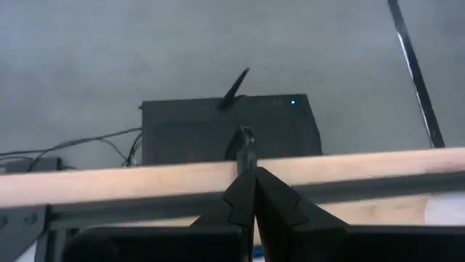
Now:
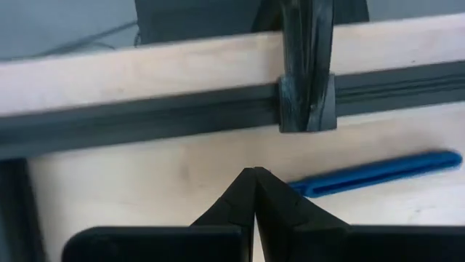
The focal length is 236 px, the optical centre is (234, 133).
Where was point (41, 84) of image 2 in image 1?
[98, 184]
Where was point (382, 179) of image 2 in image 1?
hidden
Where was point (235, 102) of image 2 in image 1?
[211, 200]
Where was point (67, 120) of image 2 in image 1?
[115, 207]
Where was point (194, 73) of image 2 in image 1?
[189, 182]
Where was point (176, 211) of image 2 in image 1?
out of view
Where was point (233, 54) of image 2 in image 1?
[212, 172]
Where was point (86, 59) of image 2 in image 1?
[128, 171]
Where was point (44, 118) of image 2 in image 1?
[102, 205]
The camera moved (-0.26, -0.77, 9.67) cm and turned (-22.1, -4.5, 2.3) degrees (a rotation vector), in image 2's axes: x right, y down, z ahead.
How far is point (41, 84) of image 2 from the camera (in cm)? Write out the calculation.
Same point in image 1: (98, 184)
Lens distortion: small
With the camera's turn undone = (98, 184) rotated by (22.1, 4.5, -2.3) degrees = (123, 96)
Parallax in x = 123 − 41 = 82 px
Pixels from centre = 123 − 234 = -111 px
Depth = (focal length × move right − pixels from centre × move ahead) / parallax = (236 × (-0.26) − (-111) × 9.67) / 82 = (-61.36 − (-1073.37)) / 82 = 1012.01 / 82 = 12.3 cm
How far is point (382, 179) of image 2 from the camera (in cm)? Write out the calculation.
Same point in image 1: hidden, so can't triangulate
Estimated depth ≈ 13.0 cm
